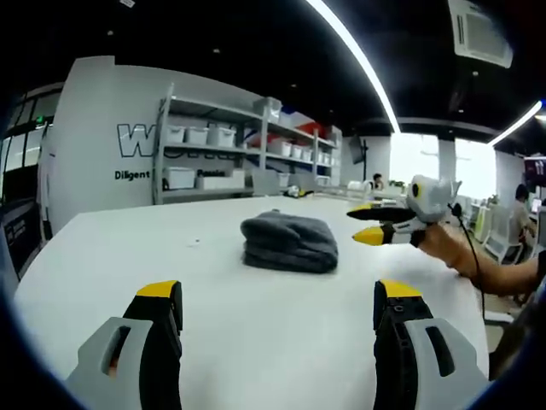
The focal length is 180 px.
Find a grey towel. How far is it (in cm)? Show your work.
Pixel: (283, 243)
Opposite edges: (245, 237), (336, 245)
Apparent size = √((336 − 245)² + (245 − 237)²) = 91 px
True size ≈ 17.1 cm
Distance = focal length × true size / apparent size = 180 × 17.1 / 91 = 33.8 cm
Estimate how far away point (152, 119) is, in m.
1.894
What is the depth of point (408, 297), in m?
0.077
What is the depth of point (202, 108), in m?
2.088
